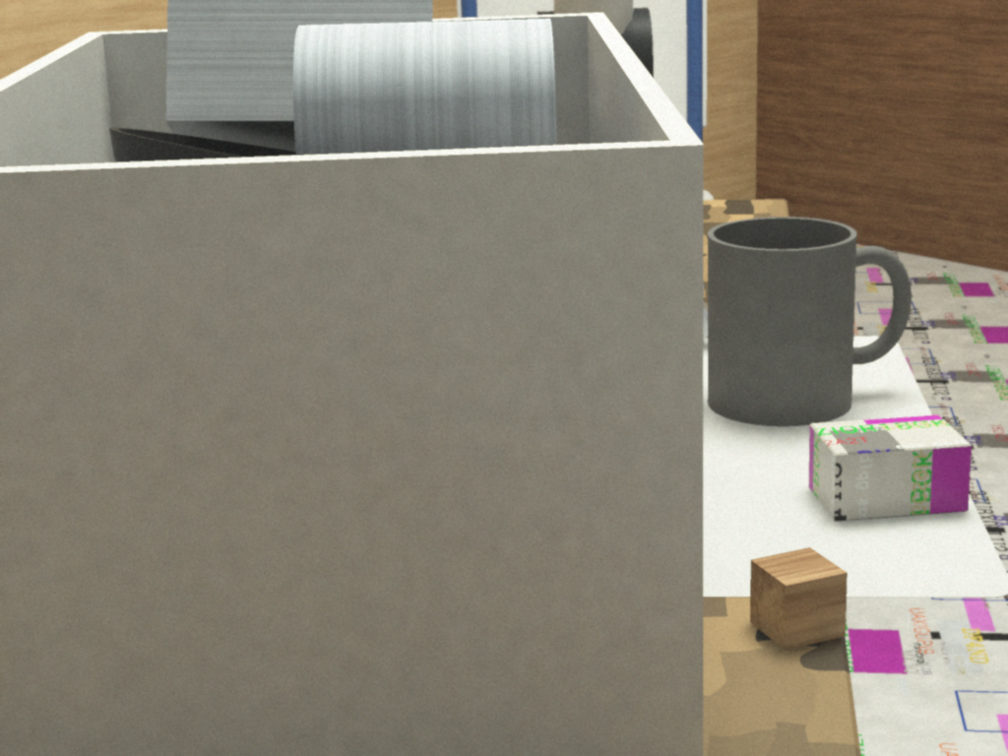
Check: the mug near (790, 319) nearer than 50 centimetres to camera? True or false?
False.

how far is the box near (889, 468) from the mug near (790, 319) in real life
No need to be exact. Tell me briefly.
Looks like 14 centimetres.

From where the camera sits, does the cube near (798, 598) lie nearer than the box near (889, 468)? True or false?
True.

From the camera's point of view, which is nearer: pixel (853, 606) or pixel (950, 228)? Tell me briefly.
Pixel (853, 606), it seems.

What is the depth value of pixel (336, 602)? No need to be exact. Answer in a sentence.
Pixel (336, 602) sits about 54 centimetres away.

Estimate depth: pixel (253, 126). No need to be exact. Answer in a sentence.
It's about 74 centimetres away.

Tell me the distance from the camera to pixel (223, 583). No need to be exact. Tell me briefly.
54 centimetres.

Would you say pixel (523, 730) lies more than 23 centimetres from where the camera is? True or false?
True.

